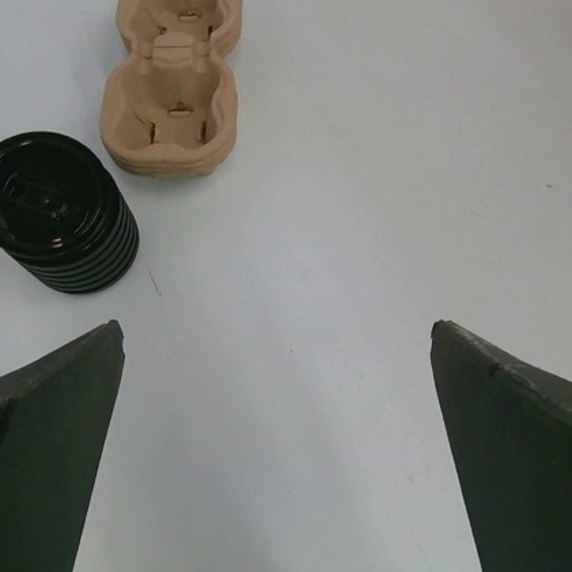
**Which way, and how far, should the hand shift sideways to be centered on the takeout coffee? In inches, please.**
6.0 inches to the left, approximately.

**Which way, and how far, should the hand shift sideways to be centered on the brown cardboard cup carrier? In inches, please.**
3.3 inches to the left, approximately.

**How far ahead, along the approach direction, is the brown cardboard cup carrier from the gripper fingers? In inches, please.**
12.6 inches more.

